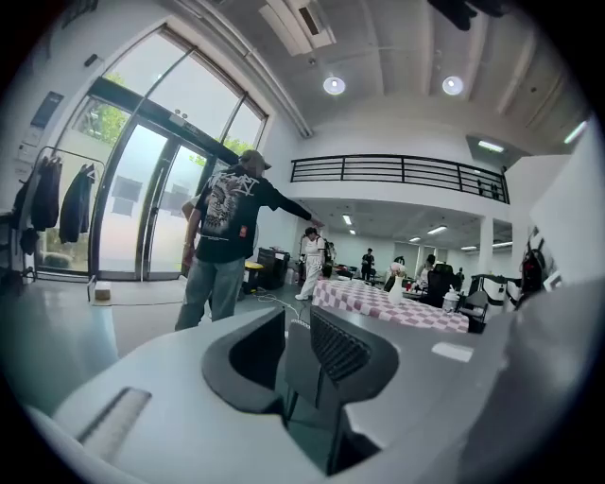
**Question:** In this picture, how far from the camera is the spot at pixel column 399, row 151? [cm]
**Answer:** 254 centimetres

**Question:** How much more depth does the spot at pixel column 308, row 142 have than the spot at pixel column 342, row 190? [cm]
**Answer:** 58 centimetres

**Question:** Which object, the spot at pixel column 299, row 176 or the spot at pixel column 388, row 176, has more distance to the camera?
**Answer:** the spot at pixel column 299, row 176

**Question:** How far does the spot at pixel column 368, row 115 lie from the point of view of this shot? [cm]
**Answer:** 284 centimetres

